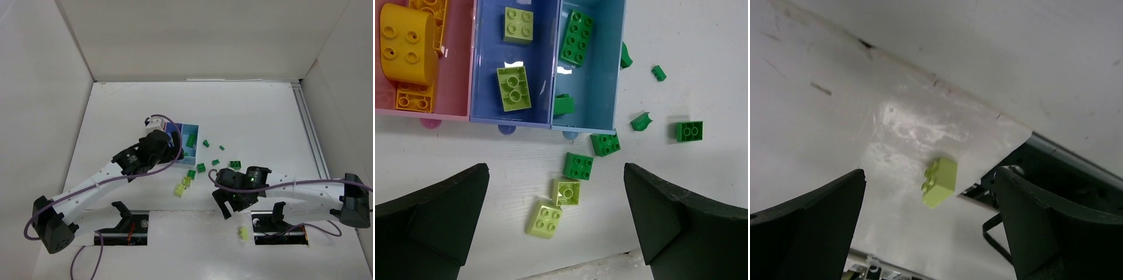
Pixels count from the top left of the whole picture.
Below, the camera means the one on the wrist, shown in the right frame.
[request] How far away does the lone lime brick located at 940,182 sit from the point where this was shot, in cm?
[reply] 22.0 cm
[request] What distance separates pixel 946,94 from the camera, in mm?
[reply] 184 mm
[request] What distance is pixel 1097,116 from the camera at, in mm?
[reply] 185 mm
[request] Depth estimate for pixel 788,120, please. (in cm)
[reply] 22.3 cm
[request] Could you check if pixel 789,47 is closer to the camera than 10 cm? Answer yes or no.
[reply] No
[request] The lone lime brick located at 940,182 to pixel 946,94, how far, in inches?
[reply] 3.3 in
